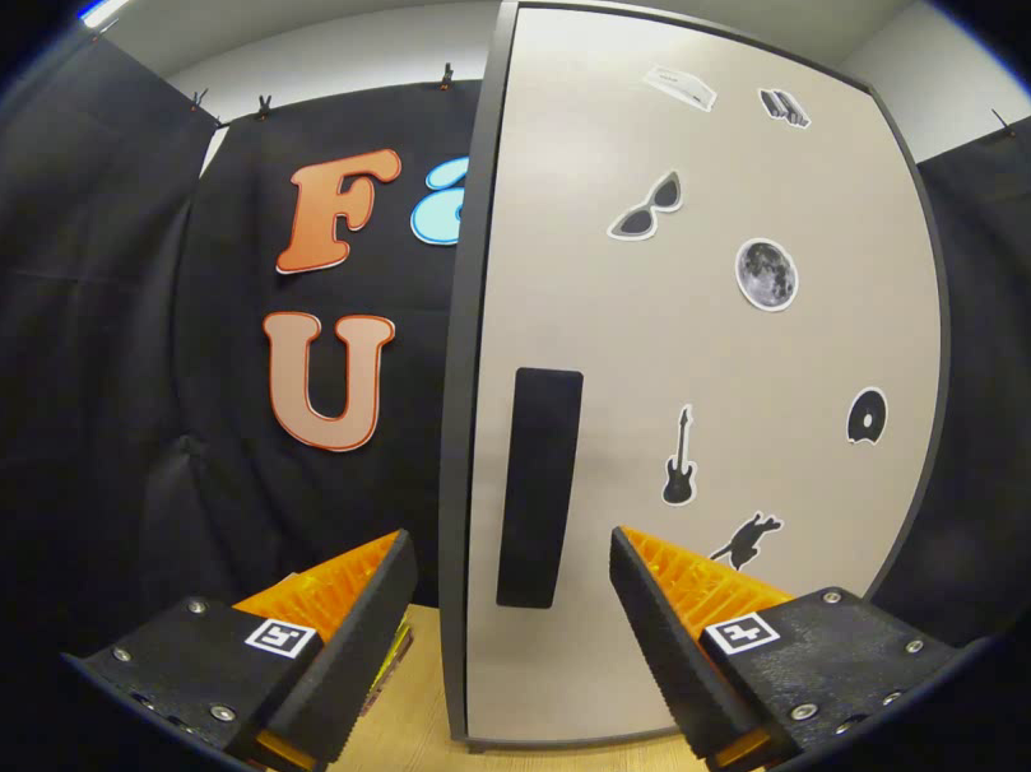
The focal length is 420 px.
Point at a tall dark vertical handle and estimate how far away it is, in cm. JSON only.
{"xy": [548, 386], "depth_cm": 19.9}
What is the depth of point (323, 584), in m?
0.095
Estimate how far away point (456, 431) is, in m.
0.213
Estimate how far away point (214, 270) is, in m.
0.782
